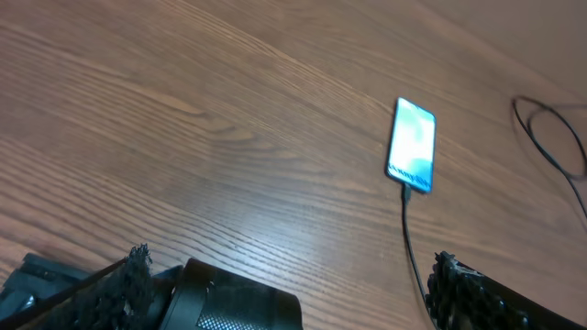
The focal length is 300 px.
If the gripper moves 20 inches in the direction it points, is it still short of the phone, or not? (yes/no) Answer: No
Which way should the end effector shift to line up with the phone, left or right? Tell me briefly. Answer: My answer: right.
